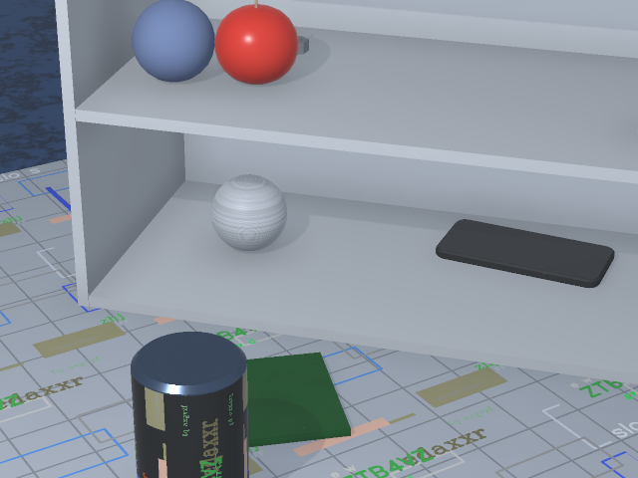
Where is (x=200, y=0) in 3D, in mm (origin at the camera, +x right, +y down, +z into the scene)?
(-107, -216, 1329)

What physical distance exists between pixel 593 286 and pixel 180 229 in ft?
1.212

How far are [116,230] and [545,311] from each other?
36.8 cm

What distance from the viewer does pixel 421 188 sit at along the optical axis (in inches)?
53.33

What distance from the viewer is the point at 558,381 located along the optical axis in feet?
3.658

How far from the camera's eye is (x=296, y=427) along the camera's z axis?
1.046 m

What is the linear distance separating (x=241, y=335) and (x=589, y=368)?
0.275 metres

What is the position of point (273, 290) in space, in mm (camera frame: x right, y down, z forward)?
(-38, 43, 1220)

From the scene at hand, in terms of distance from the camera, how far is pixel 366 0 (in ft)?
4.226

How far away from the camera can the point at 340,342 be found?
1164 mm

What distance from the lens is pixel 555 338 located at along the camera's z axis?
1.154 meters

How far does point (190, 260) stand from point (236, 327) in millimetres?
108

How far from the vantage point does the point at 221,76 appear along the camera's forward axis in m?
1.201

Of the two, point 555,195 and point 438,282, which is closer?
point 438,282

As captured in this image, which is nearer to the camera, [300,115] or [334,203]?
[300,115]

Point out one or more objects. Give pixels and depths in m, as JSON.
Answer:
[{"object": "phone", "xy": [526, 253], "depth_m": 1.266}]

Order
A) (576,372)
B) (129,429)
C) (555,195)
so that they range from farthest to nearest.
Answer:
(555,195), (576,372), (129,429)

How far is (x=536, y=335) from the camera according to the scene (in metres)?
1.158
